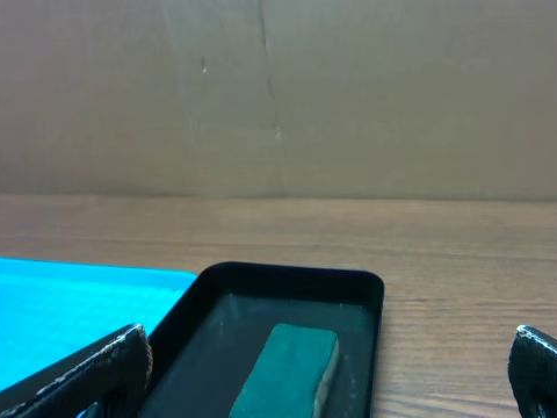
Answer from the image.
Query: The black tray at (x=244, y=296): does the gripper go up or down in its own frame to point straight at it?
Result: In the gripper frame, pointing straight at the black tray at (x=244, y=296) requires the gripper to move down.
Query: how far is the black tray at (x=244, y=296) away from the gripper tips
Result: Roughly 13 inches.
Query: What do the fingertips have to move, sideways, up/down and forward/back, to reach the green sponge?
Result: Left by 1 inch, down by 6 inches, forward by 5 inches.
